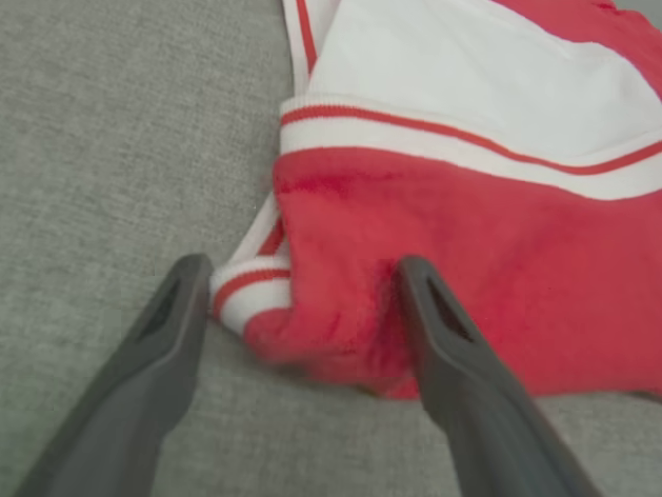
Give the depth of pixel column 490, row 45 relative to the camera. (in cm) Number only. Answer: 19
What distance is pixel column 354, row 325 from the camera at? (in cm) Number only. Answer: 10
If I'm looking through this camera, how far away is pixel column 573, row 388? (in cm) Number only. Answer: 13
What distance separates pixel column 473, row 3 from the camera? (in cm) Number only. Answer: 20
